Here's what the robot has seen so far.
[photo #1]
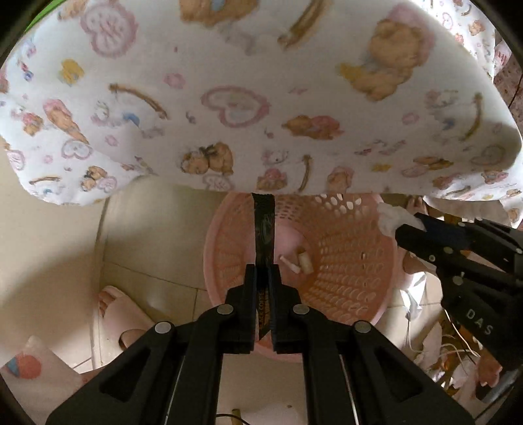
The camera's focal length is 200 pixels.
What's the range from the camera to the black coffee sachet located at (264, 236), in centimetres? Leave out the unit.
12.4
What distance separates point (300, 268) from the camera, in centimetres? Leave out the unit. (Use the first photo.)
40.4
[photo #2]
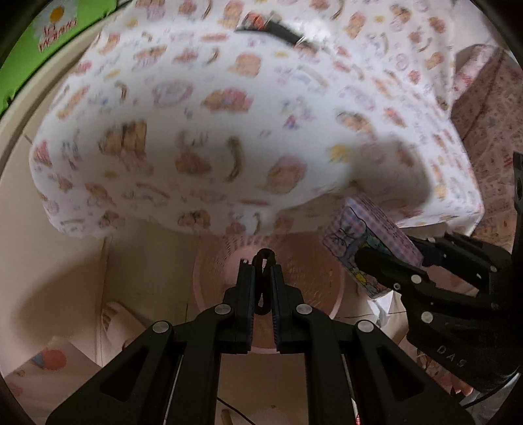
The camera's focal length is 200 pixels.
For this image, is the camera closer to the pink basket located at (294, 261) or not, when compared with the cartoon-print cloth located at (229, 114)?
Nope
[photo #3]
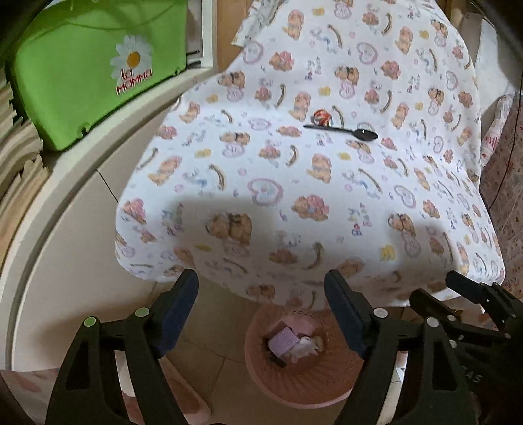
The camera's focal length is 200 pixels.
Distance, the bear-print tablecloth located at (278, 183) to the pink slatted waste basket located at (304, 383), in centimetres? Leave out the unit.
42.4
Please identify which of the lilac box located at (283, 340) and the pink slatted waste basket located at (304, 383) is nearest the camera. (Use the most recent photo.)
pink slatted waste basket
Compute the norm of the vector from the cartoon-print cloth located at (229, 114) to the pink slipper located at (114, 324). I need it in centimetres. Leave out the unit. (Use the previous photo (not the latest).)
51.4
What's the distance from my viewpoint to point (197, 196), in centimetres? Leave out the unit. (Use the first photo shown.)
41.5
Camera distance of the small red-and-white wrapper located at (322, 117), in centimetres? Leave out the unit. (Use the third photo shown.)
25.5
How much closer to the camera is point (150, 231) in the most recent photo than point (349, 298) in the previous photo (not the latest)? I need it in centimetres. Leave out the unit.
32.6
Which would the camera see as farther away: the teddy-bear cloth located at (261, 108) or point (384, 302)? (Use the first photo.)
point (384, 302)
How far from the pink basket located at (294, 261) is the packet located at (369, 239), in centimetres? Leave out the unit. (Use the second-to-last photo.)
35.6
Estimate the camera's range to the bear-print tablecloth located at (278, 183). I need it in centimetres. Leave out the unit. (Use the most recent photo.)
18.8
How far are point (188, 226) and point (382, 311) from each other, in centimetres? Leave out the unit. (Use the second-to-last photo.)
60.6
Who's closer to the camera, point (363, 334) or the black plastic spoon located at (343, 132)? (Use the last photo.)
point (363, 334)
